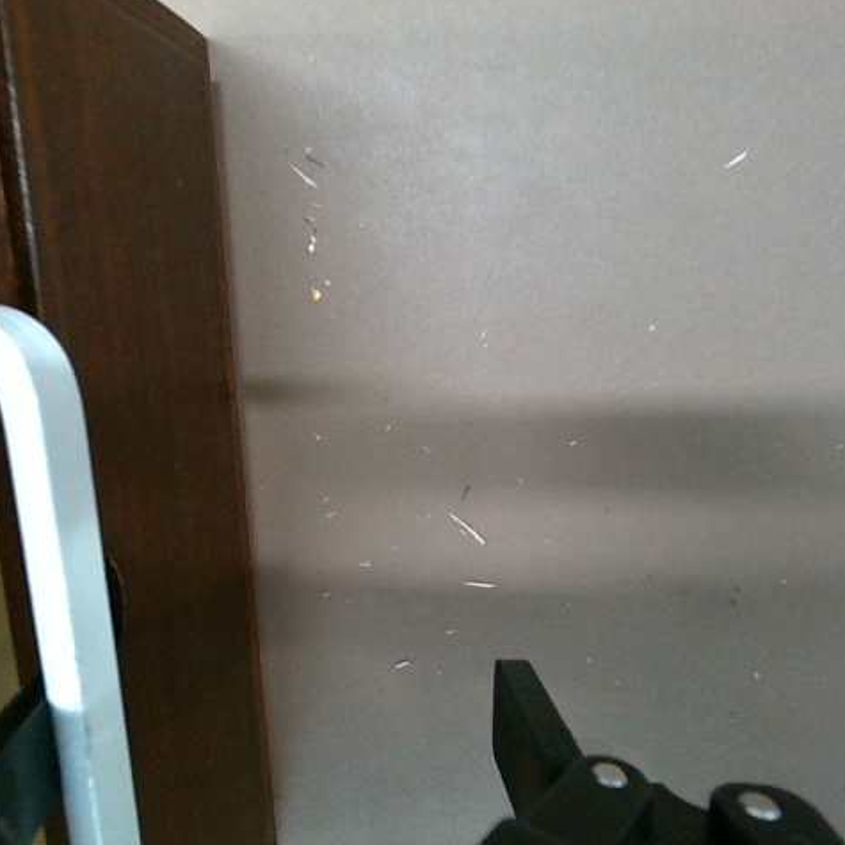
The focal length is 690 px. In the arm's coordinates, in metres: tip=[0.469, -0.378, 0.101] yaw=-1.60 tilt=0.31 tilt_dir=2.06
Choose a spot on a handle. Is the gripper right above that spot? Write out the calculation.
Handle: at (56, 579)
Spot straight below the gripper: (387, 519)
Gap right in the picture ≈ -0.027 m
Gap up in the picture ≈ 0.046 m (as if seen from straight overhead; perspective puts the point's pixel below the landing spot)
Picture right, in the arm's axes = (cos(yaw), sin(yaw)) = (cos(-1.60), sin(-1.60)) = (-0.029, -1.000)
Picture up, in the arm's axes = (-sin(yaw), cos(yaw)) = (1.000, -0.029)
Move = gap right × picture right + gap up × picture up = -0.027 × (-0.029, -1.000) + 0.046 × (1.000, -0.029) = (0.047, 0.026) m
New position = tip + move = (0.469, -0.378) + (0.047, 0.026) = (0.516, -0.352) m
Distance to move = √(0.047² + 0.026²) = 0.054 m
Lined up (within 0.02 m)? 0.054 ≥ 0.02, so no
